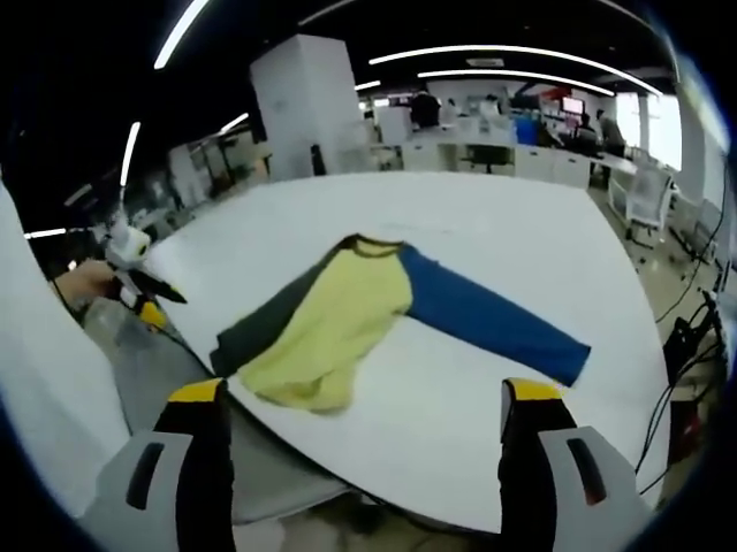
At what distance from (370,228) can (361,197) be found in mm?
323

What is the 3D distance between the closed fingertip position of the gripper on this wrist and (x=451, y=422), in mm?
190

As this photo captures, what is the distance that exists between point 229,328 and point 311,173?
9.669 ft

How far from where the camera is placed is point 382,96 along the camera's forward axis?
4.65 metres

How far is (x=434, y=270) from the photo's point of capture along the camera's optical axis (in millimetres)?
477

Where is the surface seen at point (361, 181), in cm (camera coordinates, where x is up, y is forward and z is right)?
(48.3, 117.4, -1.7)

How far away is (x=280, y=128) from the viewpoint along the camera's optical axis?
278.9cm

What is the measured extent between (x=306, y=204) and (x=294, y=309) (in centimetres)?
72.1

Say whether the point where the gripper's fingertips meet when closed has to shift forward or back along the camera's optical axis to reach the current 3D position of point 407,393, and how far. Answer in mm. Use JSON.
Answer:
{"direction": "forward", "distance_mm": 160}

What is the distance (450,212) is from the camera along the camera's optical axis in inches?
27.35

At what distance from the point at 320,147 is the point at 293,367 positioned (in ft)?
9.71

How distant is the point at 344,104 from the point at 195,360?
3.43 meters

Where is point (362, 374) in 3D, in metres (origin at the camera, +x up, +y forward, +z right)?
(-0.138, 0.326, -0.003)

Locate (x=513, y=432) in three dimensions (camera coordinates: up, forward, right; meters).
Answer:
(-0.059, 0.065, 0.055)

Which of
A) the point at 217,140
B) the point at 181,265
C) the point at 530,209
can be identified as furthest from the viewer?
the point at 217,140

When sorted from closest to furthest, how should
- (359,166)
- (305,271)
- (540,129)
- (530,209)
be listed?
(305,271)
(530,209)
(540,129)
(359,166)

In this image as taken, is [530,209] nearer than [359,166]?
Yes

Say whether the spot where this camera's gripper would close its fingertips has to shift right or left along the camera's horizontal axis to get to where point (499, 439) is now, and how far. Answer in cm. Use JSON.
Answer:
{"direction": "right", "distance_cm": 14.5}

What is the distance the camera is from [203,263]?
2.552 ft

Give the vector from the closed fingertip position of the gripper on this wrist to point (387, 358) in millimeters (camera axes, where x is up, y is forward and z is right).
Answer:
(-64, 214, 22)

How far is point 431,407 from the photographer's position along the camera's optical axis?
0.27 m

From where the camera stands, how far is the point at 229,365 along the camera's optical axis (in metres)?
0.37

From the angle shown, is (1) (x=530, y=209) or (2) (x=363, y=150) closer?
(1) (x=530, y=209)

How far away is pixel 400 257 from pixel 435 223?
0.20 metres

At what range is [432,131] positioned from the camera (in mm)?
2712

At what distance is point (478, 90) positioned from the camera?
4.03 metres

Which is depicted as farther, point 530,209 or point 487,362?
point 530,209
